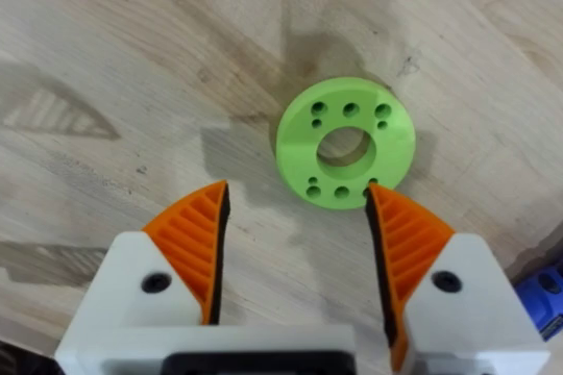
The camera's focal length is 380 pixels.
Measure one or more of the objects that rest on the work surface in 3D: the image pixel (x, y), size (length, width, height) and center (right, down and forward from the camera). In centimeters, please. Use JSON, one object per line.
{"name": "green round disc", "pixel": [325, 106], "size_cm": [8.4, 8.4, 2.1], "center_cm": [3.9, -3.0, 24.6]}

